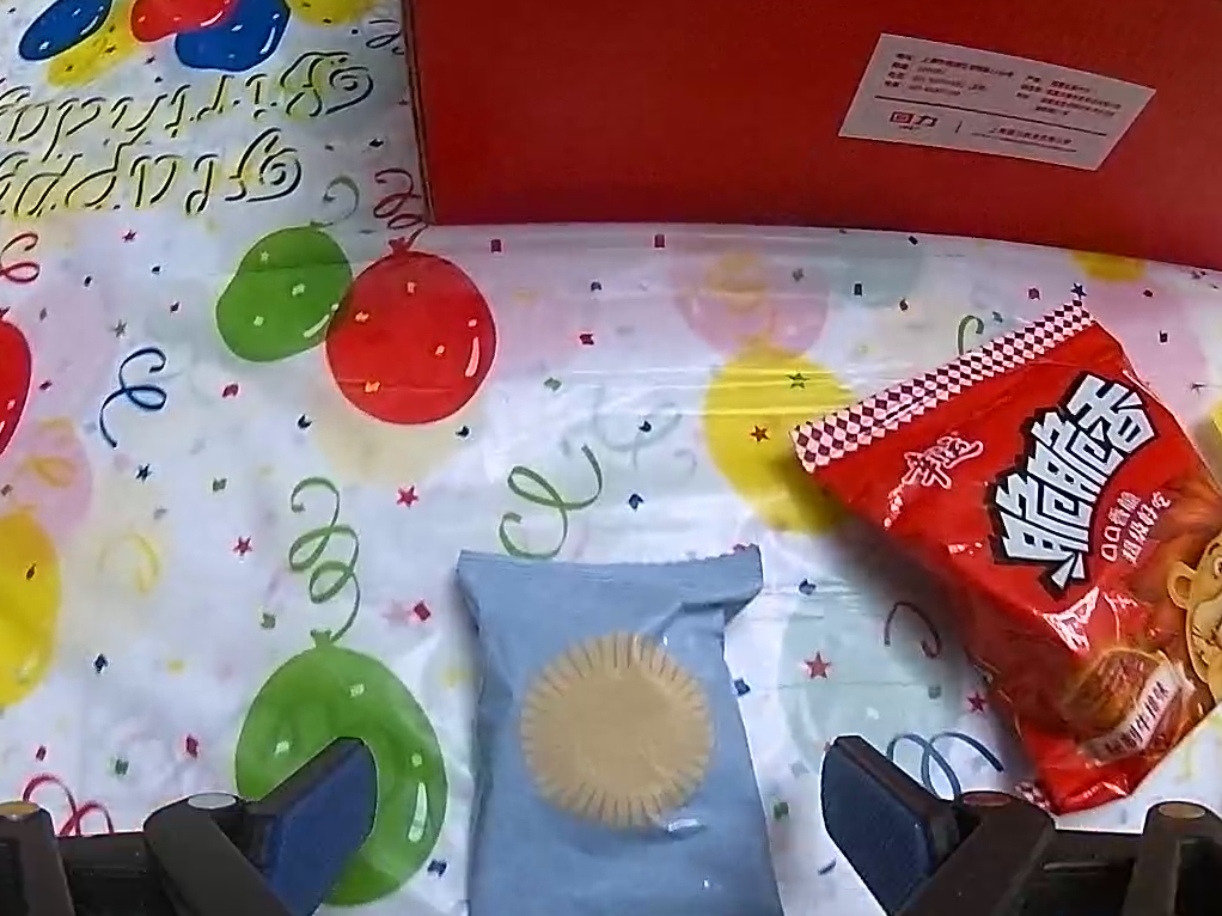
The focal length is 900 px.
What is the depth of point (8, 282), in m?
0.214
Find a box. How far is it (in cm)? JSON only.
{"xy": [752, 36], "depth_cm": 17.0}
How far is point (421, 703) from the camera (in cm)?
18.1
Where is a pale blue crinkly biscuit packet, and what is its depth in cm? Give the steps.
Location: (619, 840)
Edge pixels: (477, 770), (749, 759)
Apparent span = √((749 − 477)² + (770 − 759)²) = 272 px
Real span ≈ 5.4 cm
Depth = focal length × real span ÷ apparent span = 900 × 5.4 ÷ 272 = 17.9 cm
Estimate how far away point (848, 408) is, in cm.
20.4
